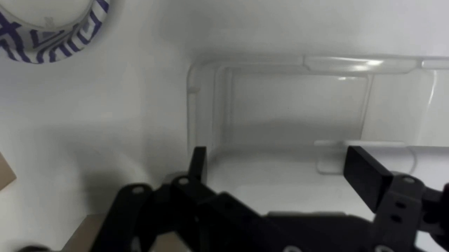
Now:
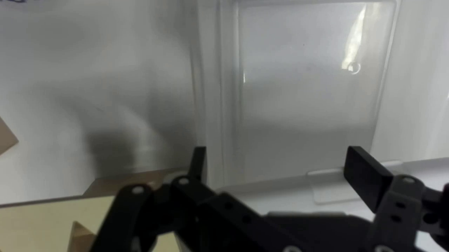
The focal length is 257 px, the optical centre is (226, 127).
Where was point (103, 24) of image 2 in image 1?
[106, 79]
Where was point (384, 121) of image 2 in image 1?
hidden
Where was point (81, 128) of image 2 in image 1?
[77, 168]
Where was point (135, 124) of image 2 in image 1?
[129, 166]
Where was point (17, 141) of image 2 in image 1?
[15, 177]
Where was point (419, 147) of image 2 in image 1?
hidden
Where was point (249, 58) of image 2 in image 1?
[237, 113]
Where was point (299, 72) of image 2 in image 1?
[283, 126]
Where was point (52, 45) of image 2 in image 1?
[58, 95]
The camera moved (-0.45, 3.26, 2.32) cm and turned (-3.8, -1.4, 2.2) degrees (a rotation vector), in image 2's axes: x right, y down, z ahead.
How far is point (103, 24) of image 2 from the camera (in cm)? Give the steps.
Match in image 1: (106, 79)
Lens distortion: small
Without the rotation = (106, 79) rotated by (3.8, 1.4, -2.2) degrees = (110, 66)
Shift in y = 66 − 24 = 42 px
Pixels from centre = 66 − 127 = -61 px
Depth = (focal length × move down − pixels from centre × move ahead) / shift = (257 × 3.26 − (-61) × 2.32) / 42 = (837.82 − (-141.52)) / 42 = 979.34 / 42 = 23.3 cm
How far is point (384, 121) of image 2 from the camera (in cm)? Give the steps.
Match in image 1: hidden, so can't triangulate
Depth by eye ≈ 28.1 cm
